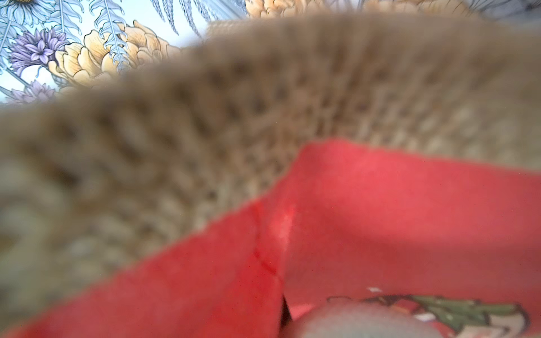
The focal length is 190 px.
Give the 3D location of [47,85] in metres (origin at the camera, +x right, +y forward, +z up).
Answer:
(-0.580, 0.503, 0.224)

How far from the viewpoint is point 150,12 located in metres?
0.545

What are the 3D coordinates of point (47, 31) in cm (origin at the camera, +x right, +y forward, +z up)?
(-55.2, 47.9, 34.1)

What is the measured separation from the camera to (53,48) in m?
0.490

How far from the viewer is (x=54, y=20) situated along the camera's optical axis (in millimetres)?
478

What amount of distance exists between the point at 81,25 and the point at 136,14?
0.137 metres

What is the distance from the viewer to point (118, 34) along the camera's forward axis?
1.733ft

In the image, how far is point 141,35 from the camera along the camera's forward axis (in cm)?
54.8

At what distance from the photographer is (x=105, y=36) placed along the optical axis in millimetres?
519

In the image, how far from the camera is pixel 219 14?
0.607m

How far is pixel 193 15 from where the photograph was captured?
58.4cm

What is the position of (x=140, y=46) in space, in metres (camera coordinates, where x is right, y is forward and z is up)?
(-0.367, 0.552, 0.351)

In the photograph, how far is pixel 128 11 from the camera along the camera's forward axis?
526 mm

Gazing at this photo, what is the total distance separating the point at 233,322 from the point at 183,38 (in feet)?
2.376
